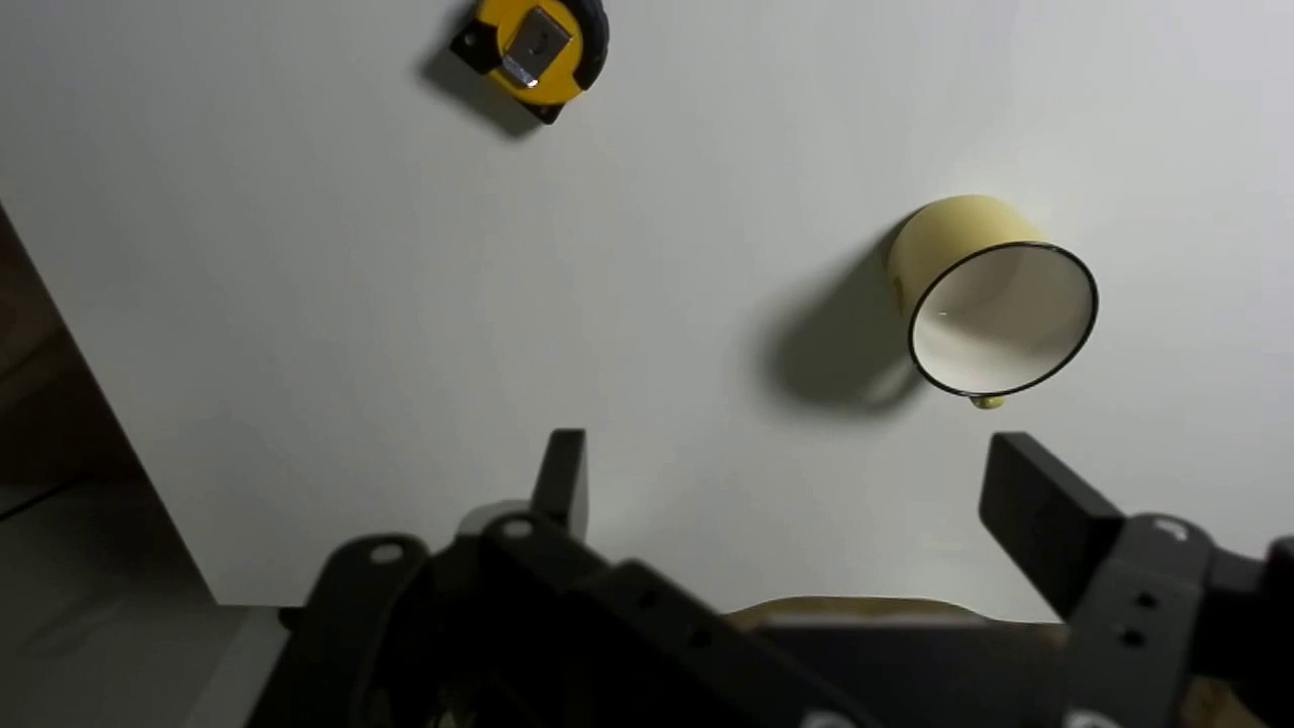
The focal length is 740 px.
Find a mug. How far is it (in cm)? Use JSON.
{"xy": [995, 291], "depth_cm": 46.7}
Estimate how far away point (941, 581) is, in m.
0.639
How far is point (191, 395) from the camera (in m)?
0.561
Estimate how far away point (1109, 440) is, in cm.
54.1
